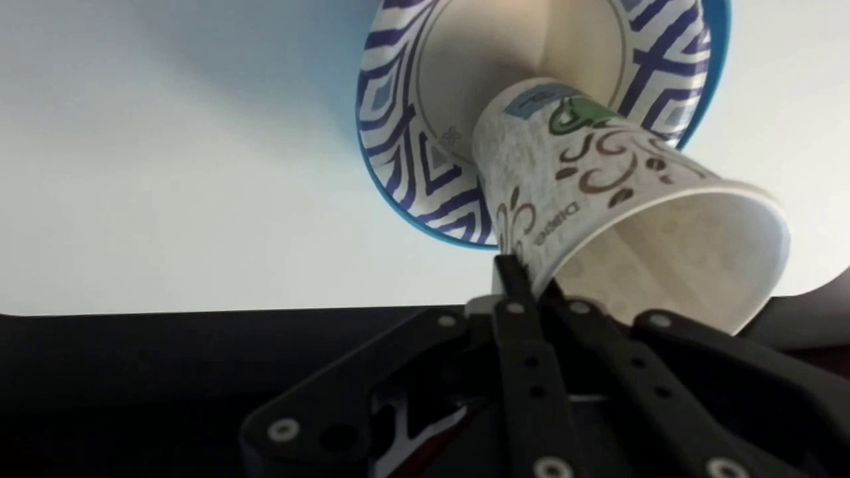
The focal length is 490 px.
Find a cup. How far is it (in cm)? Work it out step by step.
Position in the image: (653, 234)
Edge pixels: (472, 147), (763, 304)
Size in the image = √((763 − 472)² + (304 − 147)²) = 331 px
Real size ≈ 13.2 cm
Distance from the camera = focal length × real size ÷ size in the image = 490 × 13.2 ÷ 331 = 19.5 cm
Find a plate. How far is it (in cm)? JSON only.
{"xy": [629, 50], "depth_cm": 22.3}
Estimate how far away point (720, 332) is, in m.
0.117
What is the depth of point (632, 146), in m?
0.153
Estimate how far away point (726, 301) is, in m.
0.170
